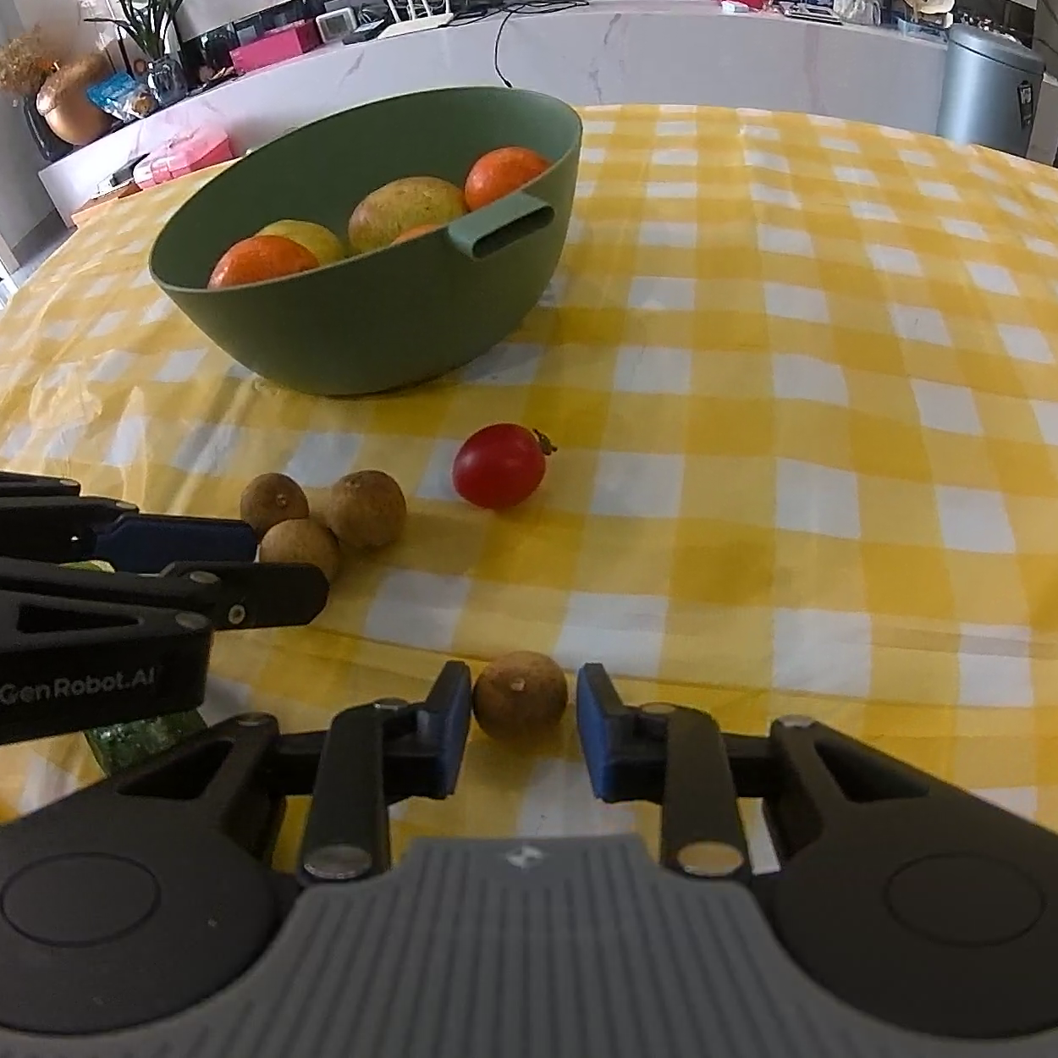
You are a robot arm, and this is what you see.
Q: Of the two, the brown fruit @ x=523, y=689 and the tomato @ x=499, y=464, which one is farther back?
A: the tomato
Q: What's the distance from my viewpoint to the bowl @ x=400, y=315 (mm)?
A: approx. 204 mm
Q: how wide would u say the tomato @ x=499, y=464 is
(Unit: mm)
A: approx. 29 mm
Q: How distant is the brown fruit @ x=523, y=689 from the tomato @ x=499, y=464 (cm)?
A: approx. 8.2 cm
